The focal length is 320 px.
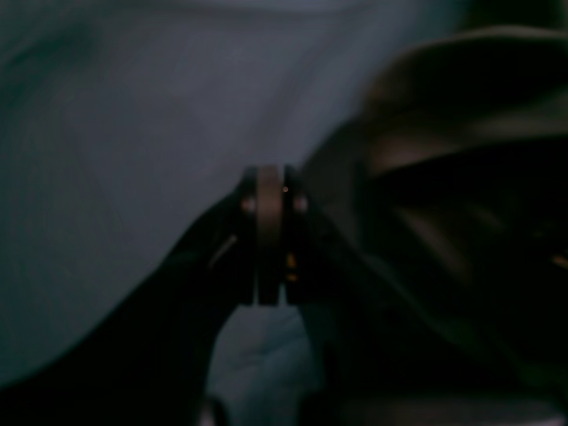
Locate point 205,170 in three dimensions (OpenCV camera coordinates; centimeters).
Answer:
(-4.4, -2.4, 17.9)

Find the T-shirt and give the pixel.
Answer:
(477,148)

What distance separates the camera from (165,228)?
18.2 centimetres

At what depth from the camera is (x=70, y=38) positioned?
0.185 metres

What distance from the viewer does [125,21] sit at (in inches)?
7.16

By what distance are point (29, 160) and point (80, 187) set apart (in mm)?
39

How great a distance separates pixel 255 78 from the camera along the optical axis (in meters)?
0.175

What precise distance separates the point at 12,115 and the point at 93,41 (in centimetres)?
6.9

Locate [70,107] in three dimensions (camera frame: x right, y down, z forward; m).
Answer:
(-0.128, -0.063, 0.187)

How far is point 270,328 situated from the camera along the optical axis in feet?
0.580

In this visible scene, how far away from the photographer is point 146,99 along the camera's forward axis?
0.596 feet

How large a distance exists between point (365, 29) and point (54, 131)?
18.8 centimetres

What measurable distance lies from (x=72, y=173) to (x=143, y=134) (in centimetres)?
5.1

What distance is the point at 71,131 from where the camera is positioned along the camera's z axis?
0.187 m

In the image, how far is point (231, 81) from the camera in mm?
176
